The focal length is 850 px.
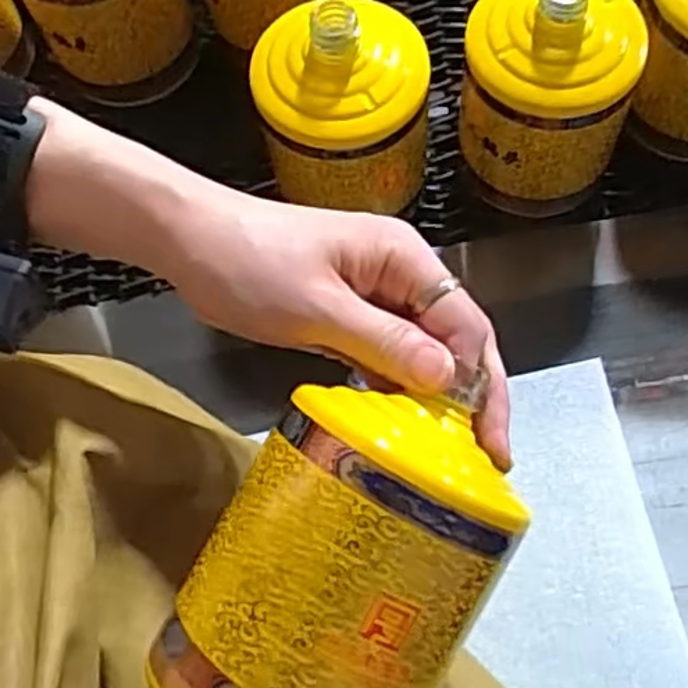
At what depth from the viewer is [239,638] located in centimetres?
27.7

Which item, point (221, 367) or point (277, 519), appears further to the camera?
point (221, 367)

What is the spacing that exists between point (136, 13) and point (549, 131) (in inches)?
10.90

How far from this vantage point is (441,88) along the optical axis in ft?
2.024

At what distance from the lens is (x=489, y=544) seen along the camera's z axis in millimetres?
280

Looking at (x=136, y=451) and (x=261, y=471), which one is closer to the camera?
(x=261, y=471)

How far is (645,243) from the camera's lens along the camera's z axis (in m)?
0.557

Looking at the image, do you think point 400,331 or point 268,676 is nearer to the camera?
point 268,676

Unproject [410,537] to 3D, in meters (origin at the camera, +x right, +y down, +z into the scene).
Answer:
(0.021, 0.061, 0.269)

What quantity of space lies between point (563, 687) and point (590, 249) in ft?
0.888

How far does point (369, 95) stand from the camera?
0.448 meters

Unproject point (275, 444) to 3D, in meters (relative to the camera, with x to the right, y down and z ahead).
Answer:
(-0.023, 0.034, 0.295)

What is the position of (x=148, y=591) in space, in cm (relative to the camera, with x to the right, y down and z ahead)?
(-8.0, 10.2, 35.6)

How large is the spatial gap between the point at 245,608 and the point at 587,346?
0.327m

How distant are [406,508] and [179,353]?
1.042 ft

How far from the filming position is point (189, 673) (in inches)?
11.09

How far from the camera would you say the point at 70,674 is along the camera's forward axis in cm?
30.8

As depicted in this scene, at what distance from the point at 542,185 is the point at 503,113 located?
0.068 m

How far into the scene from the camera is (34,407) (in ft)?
1.222

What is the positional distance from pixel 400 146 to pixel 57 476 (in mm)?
254

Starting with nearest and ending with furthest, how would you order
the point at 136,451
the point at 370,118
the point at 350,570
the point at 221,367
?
1. the point at 350,570
2. the point at 136,451
3. the point at 370,118
4. the point at 221,367

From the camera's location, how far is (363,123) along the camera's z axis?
0.448 metres

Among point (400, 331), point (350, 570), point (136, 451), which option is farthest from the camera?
point (136, 451)
